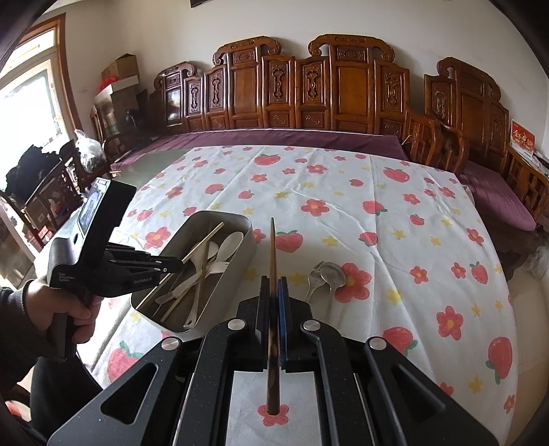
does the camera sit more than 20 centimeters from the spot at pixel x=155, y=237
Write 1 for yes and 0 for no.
1

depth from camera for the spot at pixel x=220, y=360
Somewhere near 6 centimeters.

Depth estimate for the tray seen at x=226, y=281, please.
Estimated at 27 centimeters.

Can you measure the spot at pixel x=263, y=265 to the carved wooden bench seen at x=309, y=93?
Close to 119 centimeters.

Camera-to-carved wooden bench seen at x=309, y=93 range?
The depth is 107 centimeters.

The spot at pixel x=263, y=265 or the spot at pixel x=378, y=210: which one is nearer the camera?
Looks like the spot at pixel x=263, y=265.

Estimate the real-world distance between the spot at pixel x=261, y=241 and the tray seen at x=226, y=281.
Best guess: 12 centimeters.

